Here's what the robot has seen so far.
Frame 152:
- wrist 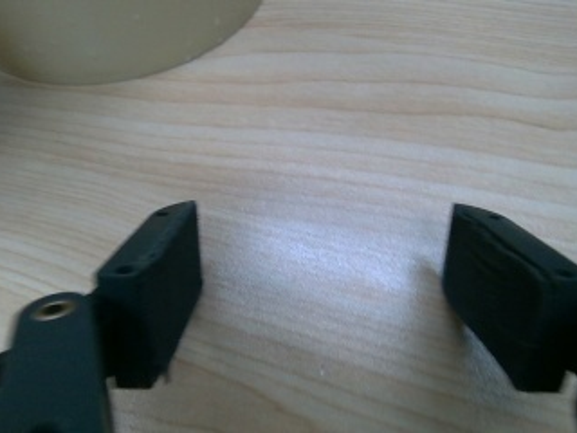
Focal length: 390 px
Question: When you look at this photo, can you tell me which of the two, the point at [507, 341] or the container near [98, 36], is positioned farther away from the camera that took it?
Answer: the container near [98, 36]

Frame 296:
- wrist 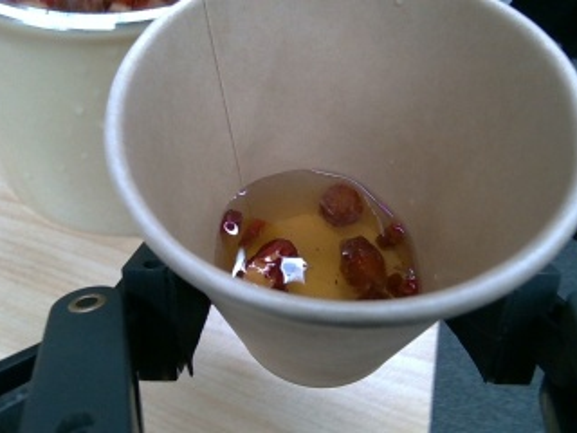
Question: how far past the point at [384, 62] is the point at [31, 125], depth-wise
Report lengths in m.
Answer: 0.031 meters

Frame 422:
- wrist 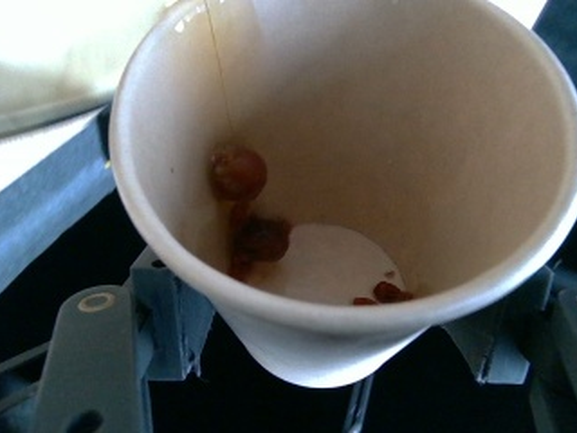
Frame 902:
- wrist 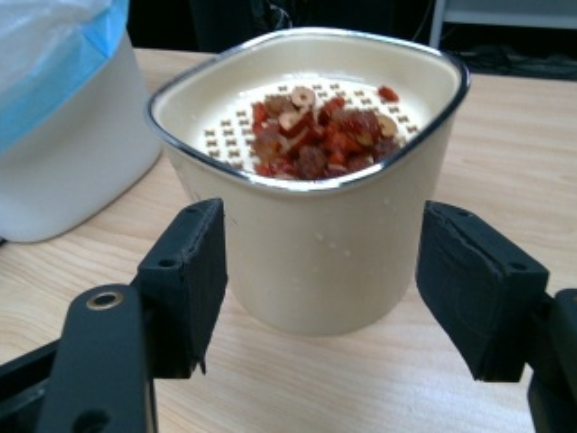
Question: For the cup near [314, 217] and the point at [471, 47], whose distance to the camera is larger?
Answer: the point at [471, 47]

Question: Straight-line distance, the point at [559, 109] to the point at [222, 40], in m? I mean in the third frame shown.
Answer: 0.064 meters

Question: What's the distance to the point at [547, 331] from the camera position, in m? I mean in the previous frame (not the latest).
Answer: 0.072 meters

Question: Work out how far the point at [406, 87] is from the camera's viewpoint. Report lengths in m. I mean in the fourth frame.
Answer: 0.230 meters

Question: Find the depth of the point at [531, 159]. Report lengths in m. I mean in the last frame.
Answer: 0.336 meters

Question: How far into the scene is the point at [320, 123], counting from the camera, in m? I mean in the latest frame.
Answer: 0.193 meters

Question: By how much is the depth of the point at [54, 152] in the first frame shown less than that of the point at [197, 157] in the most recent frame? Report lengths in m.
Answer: 0.034 meters

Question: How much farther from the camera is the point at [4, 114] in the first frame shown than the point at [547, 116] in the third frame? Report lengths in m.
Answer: 0.071 meters

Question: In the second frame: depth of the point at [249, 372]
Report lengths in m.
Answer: 0.182 meters

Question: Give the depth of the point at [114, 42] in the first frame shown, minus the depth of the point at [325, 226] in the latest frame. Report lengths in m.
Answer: -0.033 meters

